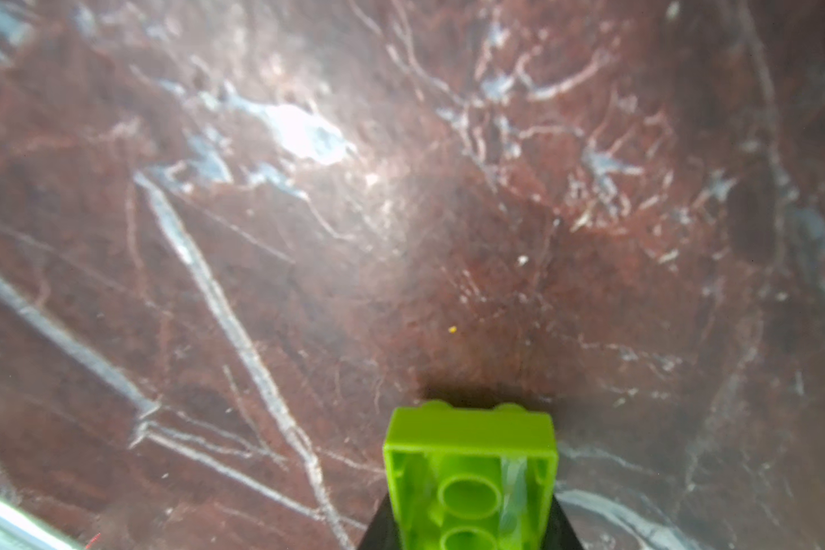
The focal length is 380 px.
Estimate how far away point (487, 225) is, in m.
0.065
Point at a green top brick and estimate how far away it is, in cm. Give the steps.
Pixel: (470, 462)
Endpoints: (393, 514), (547, 521)
Apparent span = sqrt((547 - 393)**2 + (521 - 514)**2) = 154 px
Actual span ~ 3.2 cm
Distance = focal length * actual span / apparent span = 380 * 3.2 / 154 = 7.9 cm
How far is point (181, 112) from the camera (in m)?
0.062
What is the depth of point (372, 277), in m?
0.073
